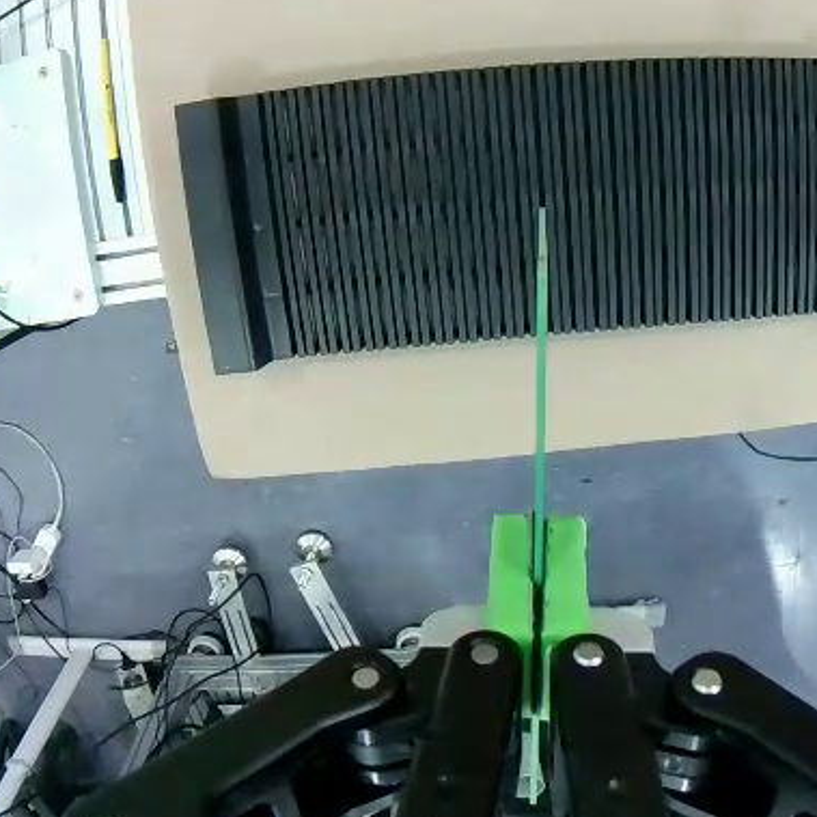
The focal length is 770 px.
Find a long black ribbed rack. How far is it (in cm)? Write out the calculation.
Position in the image: (712, 190)
Opposite edges: (542, 65), (565, 333)
Apparent size = sqrt((565 - 542)^2 + (333 - 65)^2) = 269 px
Physical size ≈ 17.8 cm
Distance = focal length * physical size / apparent size = 770 * 17.8 / 269 = 51.0 cm
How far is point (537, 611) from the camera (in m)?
0.12
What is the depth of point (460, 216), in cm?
49.0
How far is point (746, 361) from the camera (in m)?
0.55
